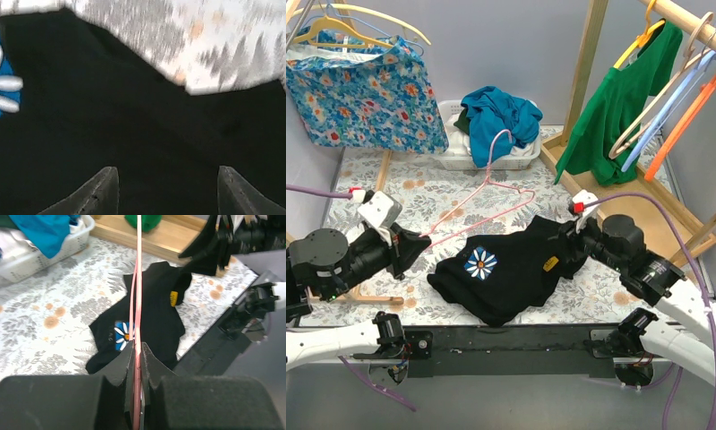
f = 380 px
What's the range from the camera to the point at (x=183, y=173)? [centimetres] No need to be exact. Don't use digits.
Twenty-four centimetres

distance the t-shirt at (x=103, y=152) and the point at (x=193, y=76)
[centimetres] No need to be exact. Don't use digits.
Fifteen centimetres

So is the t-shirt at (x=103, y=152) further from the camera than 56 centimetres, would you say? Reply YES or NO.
NO

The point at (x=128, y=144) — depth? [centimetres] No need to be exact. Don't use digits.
Twenty-six centimetres

